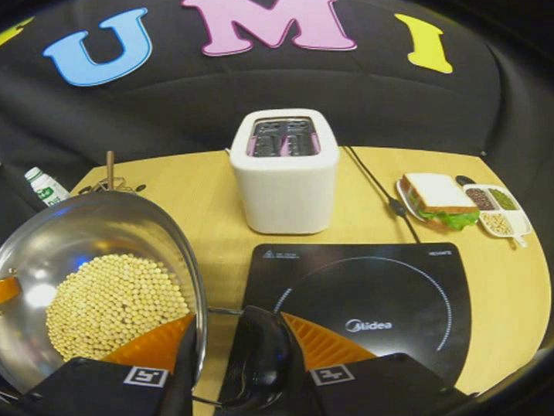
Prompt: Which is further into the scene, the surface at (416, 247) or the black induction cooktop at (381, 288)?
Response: The surface at (416, 247).

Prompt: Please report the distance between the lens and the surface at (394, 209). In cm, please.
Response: 34.5cm.

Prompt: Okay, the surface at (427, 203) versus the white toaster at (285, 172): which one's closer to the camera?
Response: The white toaster at (285, 172).

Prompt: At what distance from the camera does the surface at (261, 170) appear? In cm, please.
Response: 23.7cm.

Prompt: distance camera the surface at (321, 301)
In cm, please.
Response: 21.9cm.

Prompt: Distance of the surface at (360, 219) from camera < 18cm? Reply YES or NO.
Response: NO.

